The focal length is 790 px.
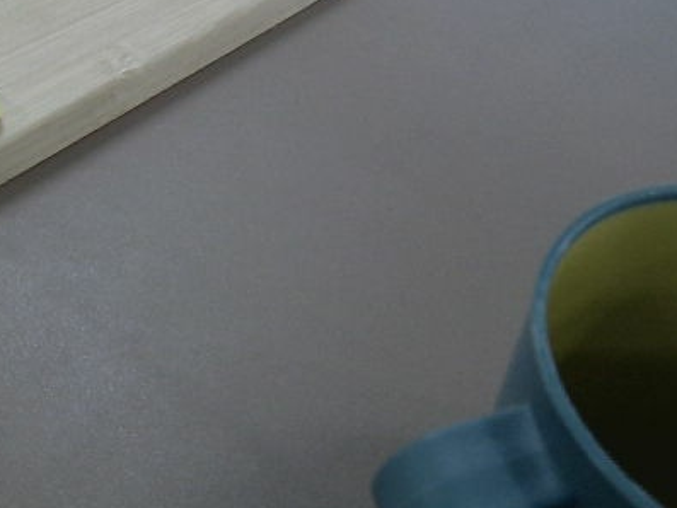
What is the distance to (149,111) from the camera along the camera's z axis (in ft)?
1.010

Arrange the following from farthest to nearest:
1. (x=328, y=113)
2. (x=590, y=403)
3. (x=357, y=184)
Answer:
(x=328, y=113) → (x=357, y=184) → (x=590, y=403)

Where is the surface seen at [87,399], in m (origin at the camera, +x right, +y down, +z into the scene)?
(-0.070, 0.041, 0.223)

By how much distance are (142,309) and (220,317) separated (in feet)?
0.079

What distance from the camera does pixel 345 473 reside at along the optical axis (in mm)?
215

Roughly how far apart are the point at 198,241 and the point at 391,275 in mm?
65

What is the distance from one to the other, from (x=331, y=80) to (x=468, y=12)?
0.090 m

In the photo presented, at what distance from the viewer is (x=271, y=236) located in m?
0.270

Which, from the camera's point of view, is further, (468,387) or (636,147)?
(636,147)

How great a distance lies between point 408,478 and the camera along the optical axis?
12.6 centimetres

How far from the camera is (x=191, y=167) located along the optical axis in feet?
0.947

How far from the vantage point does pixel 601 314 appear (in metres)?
0.168

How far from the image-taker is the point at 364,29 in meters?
0.359

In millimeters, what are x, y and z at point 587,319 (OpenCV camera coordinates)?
(52, 14, 167)

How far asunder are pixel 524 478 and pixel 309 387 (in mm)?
116

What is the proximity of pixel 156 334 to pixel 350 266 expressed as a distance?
6.6 centimetres

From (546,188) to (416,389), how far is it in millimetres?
105

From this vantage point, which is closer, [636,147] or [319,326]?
[319,326]

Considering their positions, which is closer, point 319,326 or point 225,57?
point 319,326

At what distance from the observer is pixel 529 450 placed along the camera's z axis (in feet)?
0.407

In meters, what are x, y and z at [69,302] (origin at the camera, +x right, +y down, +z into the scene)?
(-0.083, 0.015, 0.245)

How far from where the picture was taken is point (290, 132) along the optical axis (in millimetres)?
307

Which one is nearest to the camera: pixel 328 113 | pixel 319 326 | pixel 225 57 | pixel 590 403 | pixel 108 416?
pixel 590 403
